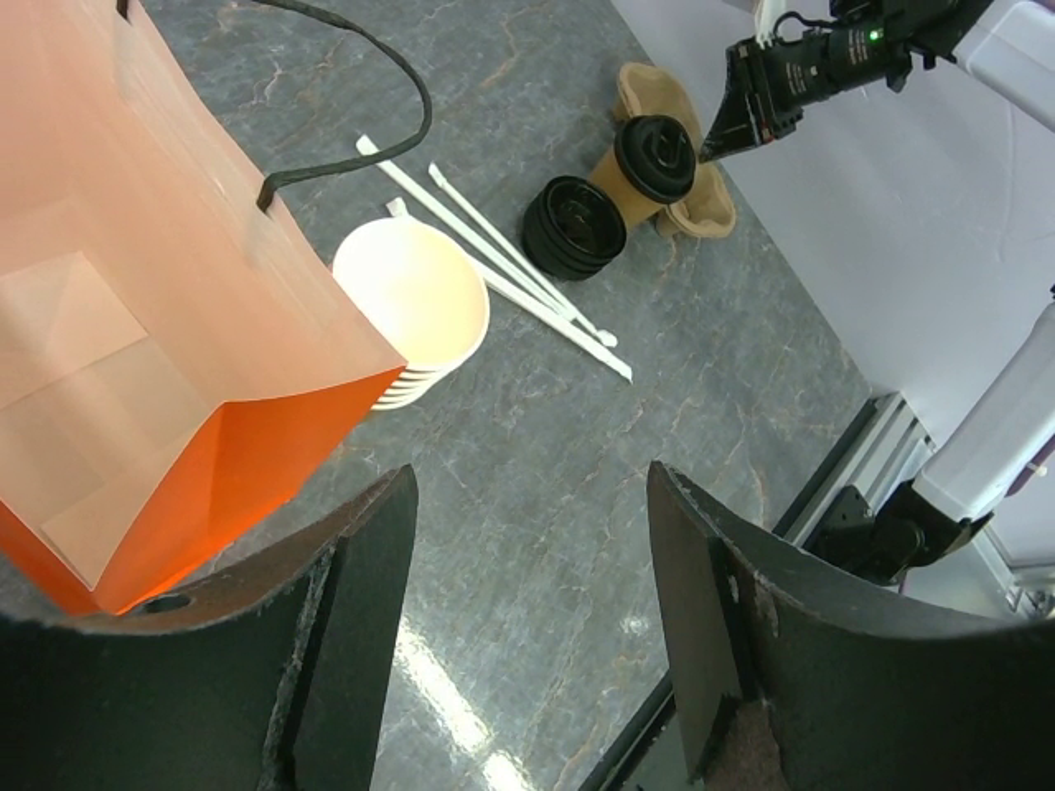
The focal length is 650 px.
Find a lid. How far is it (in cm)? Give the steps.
Position in the image: (653, 147)
Endpoints: (655, 116), (655, 200)
Span in the image = 200 - 116 = 84 px
Real span ≈ 8.0 cm
Distance = focal length * real span / span in the image = 650 * 8.0 / 84 = 61.9 cm
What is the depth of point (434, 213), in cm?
56.2
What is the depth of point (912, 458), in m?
0.827
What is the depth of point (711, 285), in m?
0.729
